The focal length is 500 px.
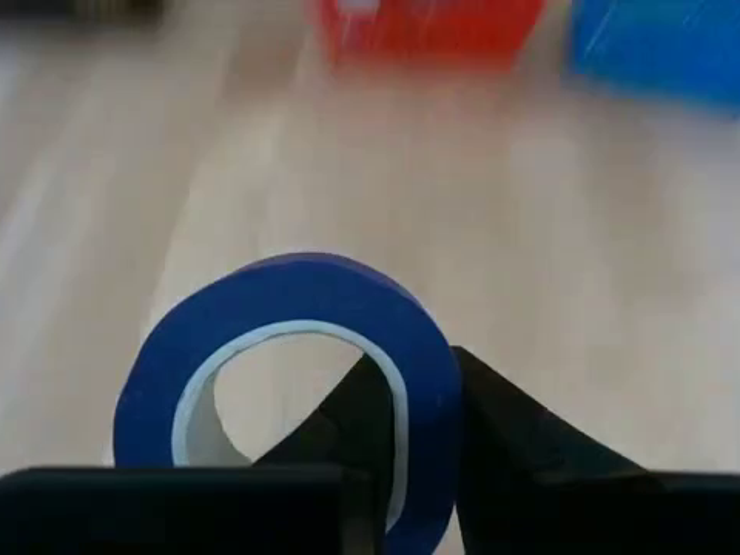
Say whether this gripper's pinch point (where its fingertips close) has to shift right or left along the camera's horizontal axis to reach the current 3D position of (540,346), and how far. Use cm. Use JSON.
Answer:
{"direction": "right", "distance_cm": 7.4}

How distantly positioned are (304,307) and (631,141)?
1.021 feet

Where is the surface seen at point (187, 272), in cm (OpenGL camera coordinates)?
(-9.5, 0.3, -25.9)

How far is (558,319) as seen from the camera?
0.25 m

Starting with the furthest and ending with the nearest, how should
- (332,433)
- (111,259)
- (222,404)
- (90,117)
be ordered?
(90,117) → (111,259) → (222,404) → (332,433)

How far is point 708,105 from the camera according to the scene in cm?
34.0

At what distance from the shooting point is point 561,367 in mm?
240

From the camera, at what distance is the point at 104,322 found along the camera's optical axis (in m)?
0.24

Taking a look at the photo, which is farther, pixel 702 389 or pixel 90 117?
pixel 90 117

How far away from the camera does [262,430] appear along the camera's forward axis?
0.718ft

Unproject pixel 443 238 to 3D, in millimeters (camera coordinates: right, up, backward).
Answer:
(40, 22, -276)

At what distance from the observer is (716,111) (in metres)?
0.34

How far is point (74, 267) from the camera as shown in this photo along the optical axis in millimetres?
258

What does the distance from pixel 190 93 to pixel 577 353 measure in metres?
0.28

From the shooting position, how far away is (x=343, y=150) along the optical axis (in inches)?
12.09

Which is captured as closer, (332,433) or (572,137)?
(332,433)

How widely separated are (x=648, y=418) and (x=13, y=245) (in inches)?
13.04

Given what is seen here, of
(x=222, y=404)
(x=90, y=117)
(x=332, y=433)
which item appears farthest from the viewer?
(x=90, y=117)

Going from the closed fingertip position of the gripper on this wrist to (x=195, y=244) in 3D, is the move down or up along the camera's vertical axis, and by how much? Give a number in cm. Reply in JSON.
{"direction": "up", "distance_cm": 3.8}

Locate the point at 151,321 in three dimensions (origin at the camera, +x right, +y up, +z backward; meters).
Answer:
(-0.107, -0.022, -0.244)

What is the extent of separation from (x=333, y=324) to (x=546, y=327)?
19.3cm

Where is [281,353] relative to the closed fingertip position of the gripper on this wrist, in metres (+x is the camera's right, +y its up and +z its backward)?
(-0.052, -0.016, -0.128)

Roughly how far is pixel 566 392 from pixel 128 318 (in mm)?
214

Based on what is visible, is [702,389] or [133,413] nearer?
[133,413]

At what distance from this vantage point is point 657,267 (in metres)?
0.27

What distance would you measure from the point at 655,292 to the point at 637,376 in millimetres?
52

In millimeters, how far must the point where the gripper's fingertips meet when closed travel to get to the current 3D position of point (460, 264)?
166
